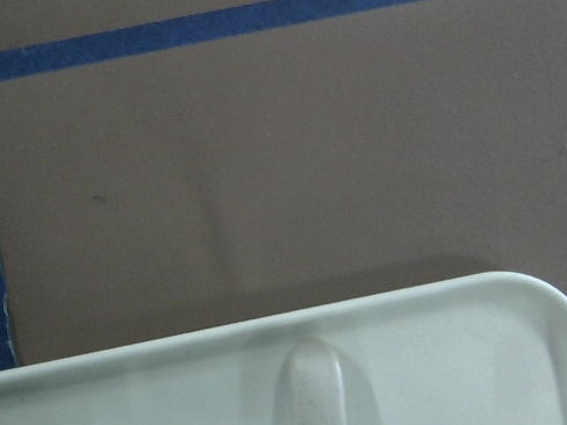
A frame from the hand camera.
Compute the depth of the spot at (182, 410) in camera coordinates. No need to be exact. Tell me briefly.
About 18 centimeters from the camera.

How far away from the viewer does the spot at (529, 329) sit? No need to be exact. Answer in a sentence.
Its depth is about 19 centimeters.

What's the distance from my viewpoint to the spot at (279, 394)? No need to be exact. Tell me briefly.
Roughly 18 centimeters.

Length of the straight line joining the spot at (529, 329) and the spot at (279, 394)? No need to be exact. Tell me briefly.
approx 9 centimeters

Report the depth value at the spot at (149, 138). No need to be exact. Tell me briefly.
Estimated at 19 centimeters.

Work out how far the spot at (163, 231) is from the camera's viewpoint. No need to be exact. Answer in a sentence.
The depth is 19 centimeters.

From this vantage point, how far off is the spot at (365, 166)? No need to be exact. Tell me briefly.
Looks like 19 centimeters.

From this vantage point, how far off is the spot at (150, 227)? No need to be exact. Tell me briefly.
About 19 centimeters.

